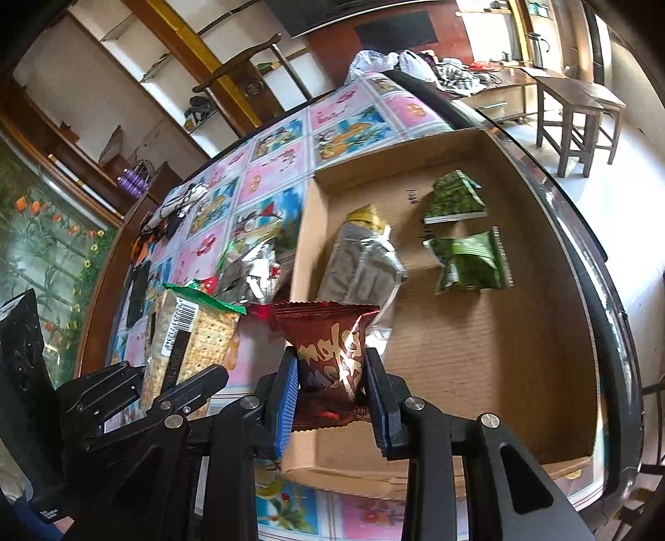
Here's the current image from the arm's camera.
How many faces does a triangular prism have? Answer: Five
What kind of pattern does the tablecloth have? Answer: Colourful squares with pictures, in pink and blue
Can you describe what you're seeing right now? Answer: My black gripper is holding a dark red snack packet over an open cardboard box with a few other packets in it, on a table with a colourful cloth in a room with shelves and wooden stools.
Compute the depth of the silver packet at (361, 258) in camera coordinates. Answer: Roughly 7.6in
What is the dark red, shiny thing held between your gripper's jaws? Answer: A snack packet
